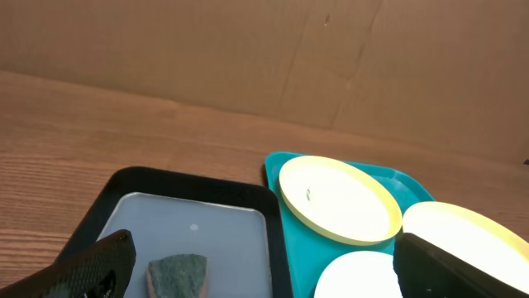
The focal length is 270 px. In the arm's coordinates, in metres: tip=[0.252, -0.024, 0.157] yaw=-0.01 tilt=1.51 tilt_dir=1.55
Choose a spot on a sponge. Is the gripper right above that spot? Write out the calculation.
Sponge: pixel (177, 273)
Where the gripper would land: below the picture
Offset right in the picture ≈ -0.039 m
Offset up in the picture ≈ 0.081 m
Picture right, in the arm's axes = (cos(yaw), sin(yaw)) = (cos(-0.01), sin(-0.01)) = (1.000, -0.010)
Picture up, in the arm's axes = (-sin(yaw), cos(yaw)) = (0.010, 1.000)
Move = offset right × picture right + offset up × picture up = -0.039 × (1.000, -0.010) + 0.081 × (0.010, 1.000) = (-0.038, 0.081) m
New position = tip + move = (0.252, -0.024) + (-0.038, 0.081) = (0.214, 0.057) m
Length of the move = √((-0.038)² + 0.081²) = 0.089 m
Lined up (within 0.02 m)? 0.089 ≥ 0.02, so no
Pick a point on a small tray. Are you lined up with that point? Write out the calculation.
Small tray: pixel (312, 251)
Where the gripper would land: below the picture
Offset right in the picture ≈ 0.102 m
Offset up in the picture ≈ 0.150 m
Picture right, in the arm's axes = (cos(yaw), sin(yaw)) = (cos(-0.01), sin(-0.01)) = (1.000, -0.010)
Picture up, in the arm's axes = (-sin(yaw), cos(yaw)) = (0.010, 1.000)
Move = offset right × picture right + offset up × picture up = 0.102 × (1.000, -0.010) + 0.150 × (0.010, 1.000) = (0.103, 0.149) m
New position = tip + move = (0.252, -0.024) + (0.103, 0.149) = (0.355, 0.125) m
Length of the move = √(0.103² + 0.149²) = 0.181 m
Lined up (within 0.02 m)? 0.181 ≥ 0.02, so no
